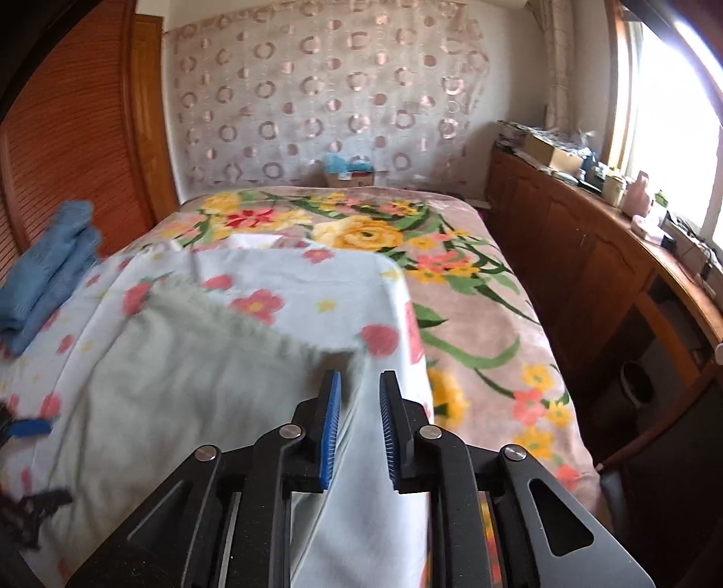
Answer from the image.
Figure out whether the patterned curtain at pixel x=316, y=99 or pixel x=139, y=187 is nearer the camera.
Comparing pixel x=139, y=187 and the patterned curtain at pixel x=316, y=99, the smaller distance from the camera belongs to pixel x=139, y=187.
Find the distance between the pants at pixel x=180, y=375 and the camera.
The pants at pixel x=180, y=375 has a depth from the camera of 19.9 cm.
the depth at the floral blanket at pixel x=475, y=289?
Looking through the camera, the floral blanket at pixel x=475, y=289 is about 73.8 cm away.
How far from the camera would you say the wooden cabinet at pixel x=588, y=253 is?
Seen from the camera, the wooden cabinet at pixel x=588, y=253 lies at a depth of 89.9 cm.
What's nearer the camera in this picture, pixel x=426, y=257 or pixel x=483, y=211?
Between pixel x=426, y=257 and pixel x=483, y=211, the lens is nearest to pixel x=426, y=257.
What's the length of the vector from the wooden cabinet at pixel x=588, y=253 to pixel x=402, y=242?
Taking depth into account, the wooden cabinet at pixel x=588, y=253 and pixel x=402, y=242 are 82.7 cm apart.
how far away is pixel x=294, y=146 from the camera in this shot
Looking through the camera, pixel x=294, y=146 is about 168.2 cm away.
I want to know how far pixel x=576, y=257 is from the camera.
Pixel x=576, y=257 has a depth from the camera of 97.9 cm.
